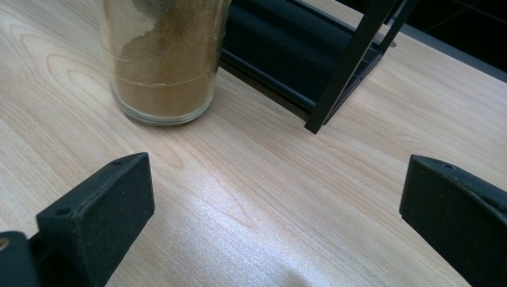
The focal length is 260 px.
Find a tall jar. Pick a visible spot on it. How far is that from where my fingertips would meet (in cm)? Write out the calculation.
Where the fingertips would meet: at (273, 158), depth ≈ 11.2 cm
Tall jar: at (163, 34), depth ≈ 7.6 cm
Forward = object depth − fingertip depth = 7.6 − 11.2 = -3.6 cm
Right of the fingertips ≈ -3.5 cm
Down from the fingertips ≈ -3.9 cm
Total distance = √(forward² + right² + down²) = √((-3.6)² + (-3.5)² + (-3.9)²) = 6.4 cm
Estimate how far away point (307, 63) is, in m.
0.150
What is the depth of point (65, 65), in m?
0.119
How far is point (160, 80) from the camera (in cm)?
8.8
